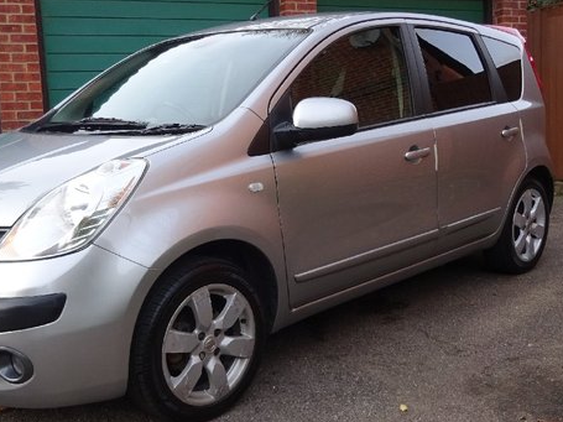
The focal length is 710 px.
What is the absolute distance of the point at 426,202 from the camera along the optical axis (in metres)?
3.87

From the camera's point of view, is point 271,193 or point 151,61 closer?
point 271,193

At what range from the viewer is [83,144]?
294 cm

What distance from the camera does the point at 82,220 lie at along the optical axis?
2477mm

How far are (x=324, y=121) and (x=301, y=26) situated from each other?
2.52 feet

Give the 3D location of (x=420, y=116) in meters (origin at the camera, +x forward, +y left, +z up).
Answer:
(3.90, -0.75, 0.51)

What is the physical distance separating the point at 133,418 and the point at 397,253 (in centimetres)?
163

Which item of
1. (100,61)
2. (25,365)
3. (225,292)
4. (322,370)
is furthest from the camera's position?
(100,61)

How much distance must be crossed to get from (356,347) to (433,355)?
39 cm

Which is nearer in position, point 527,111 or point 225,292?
point 225,292

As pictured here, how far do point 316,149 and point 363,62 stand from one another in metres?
0.67

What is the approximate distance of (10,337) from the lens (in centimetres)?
233

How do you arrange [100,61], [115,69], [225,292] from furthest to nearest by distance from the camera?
1. [100,61]
2. [115,69]
3. [225,292]

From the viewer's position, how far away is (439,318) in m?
4.09

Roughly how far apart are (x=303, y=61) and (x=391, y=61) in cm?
73

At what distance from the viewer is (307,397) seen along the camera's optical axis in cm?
305

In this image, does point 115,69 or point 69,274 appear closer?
point 69,274

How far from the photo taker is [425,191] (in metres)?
3.86

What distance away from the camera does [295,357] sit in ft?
11.6

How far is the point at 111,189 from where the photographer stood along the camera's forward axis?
101 inches

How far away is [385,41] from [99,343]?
229 centimetres

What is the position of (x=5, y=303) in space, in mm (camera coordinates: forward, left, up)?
(2321, 930, -312)

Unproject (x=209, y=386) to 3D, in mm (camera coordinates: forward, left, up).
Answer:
(2790, 288, -704)
